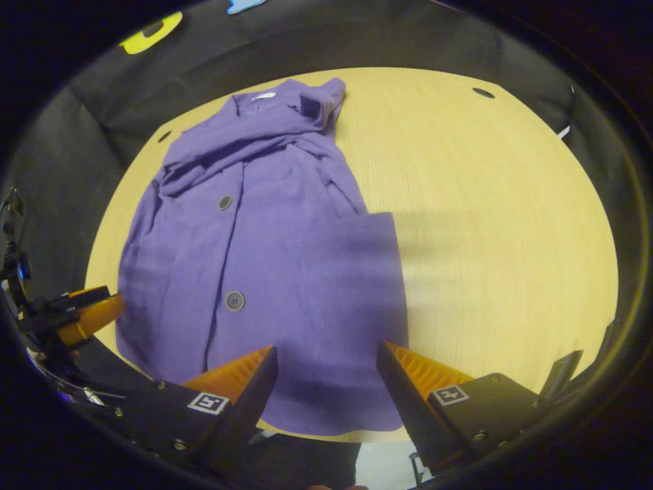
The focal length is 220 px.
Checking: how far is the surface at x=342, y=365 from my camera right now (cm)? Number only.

15.0

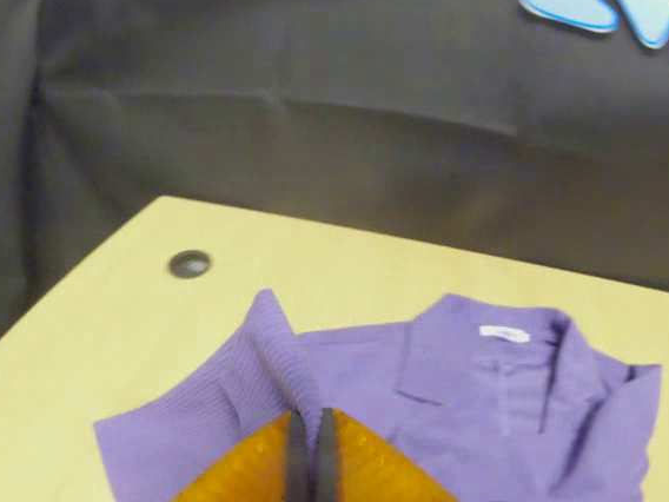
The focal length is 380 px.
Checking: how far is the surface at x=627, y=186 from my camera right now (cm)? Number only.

41.7

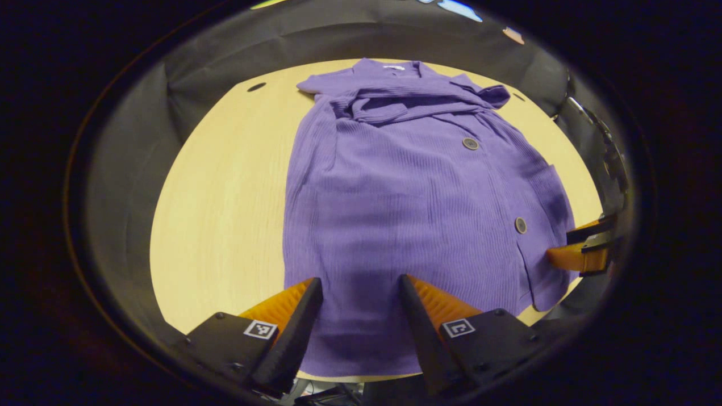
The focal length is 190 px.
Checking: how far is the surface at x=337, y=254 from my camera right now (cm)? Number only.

15.0

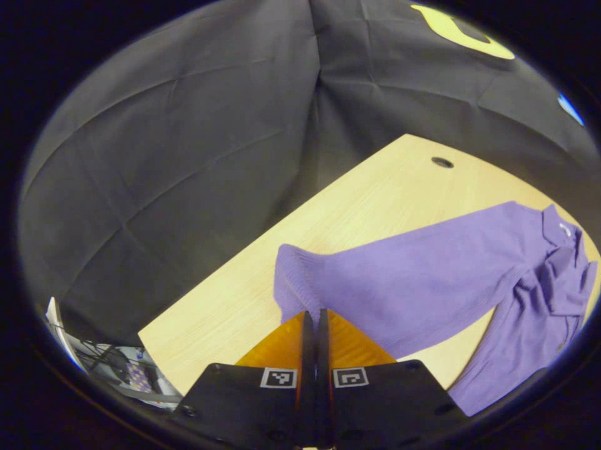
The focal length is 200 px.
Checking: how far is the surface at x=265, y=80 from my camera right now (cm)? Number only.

54.7

